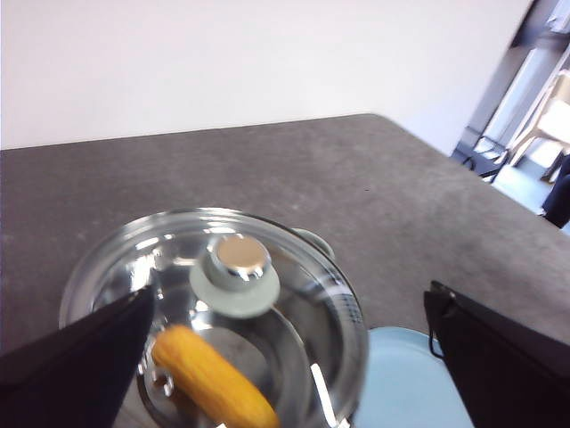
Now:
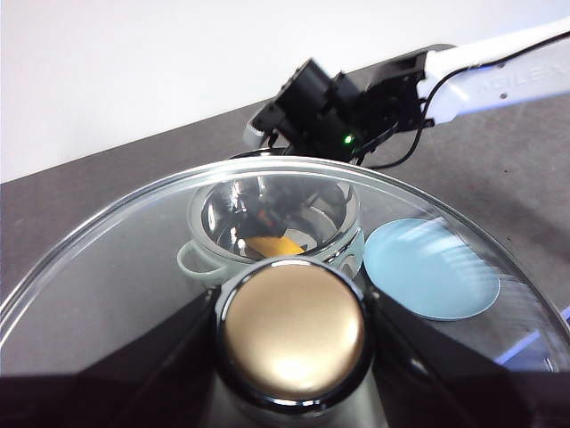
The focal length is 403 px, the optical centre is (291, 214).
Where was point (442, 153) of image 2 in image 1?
[398, 240]
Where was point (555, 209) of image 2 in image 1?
hidden
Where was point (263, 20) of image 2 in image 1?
[205, 38]
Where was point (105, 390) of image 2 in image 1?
on the gripper
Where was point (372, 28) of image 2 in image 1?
[320, 82]
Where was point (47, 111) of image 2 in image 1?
out of view
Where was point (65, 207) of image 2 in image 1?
out of view
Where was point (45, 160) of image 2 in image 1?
out of view
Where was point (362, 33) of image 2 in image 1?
[309, 84]
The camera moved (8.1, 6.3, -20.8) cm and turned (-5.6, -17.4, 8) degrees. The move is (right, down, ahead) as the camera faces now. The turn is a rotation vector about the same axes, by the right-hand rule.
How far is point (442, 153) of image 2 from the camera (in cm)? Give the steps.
Match in image 1: (398, 240)
Lens distortion: small
Without the rotation = (398, 240) rotated by (5.6, 17.4, -8) degrees = (545, 175)
Parallax in x = 545 - 442 = 103 px
Pixels from centre = 545 - 291 = 254 px
Depth = (focal length · move right - pixels from centre · move ahead) / parallax = (403 · 8.1 - 254 · (-20.8)) / 103 = (3264.3 - (-5283.2)) / 103 = 8547.5 / 103 = 83.0 cm
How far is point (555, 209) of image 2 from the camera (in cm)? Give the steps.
Match in image 1: hidden, so can't triangulate
Depth ≈ 68.8 cm
